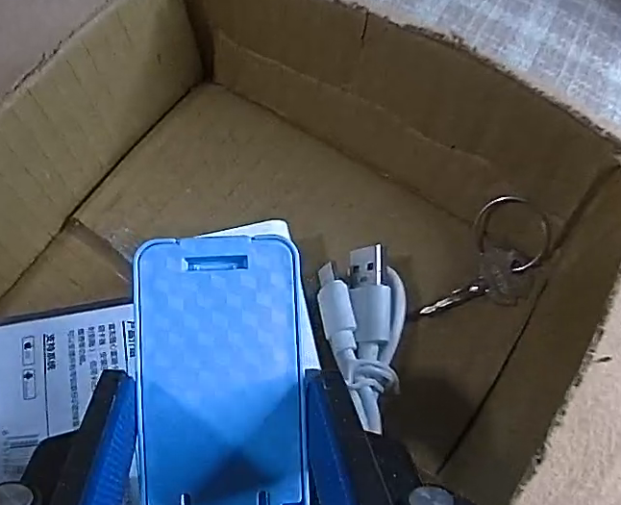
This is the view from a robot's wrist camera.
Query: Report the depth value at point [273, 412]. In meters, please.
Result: Approx. 0.118 meters.
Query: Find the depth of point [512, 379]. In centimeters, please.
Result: Approx. 16.1 centimeters.
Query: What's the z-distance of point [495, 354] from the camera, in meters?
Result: Approx. 0.180 meters.
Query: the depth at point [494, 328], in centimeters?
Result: Approx. 18.5 centimeters.
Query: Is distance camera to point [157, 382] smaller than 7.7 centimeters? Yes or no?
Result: No.
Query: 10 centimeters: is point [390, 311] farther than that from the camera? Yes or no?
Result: Yes.
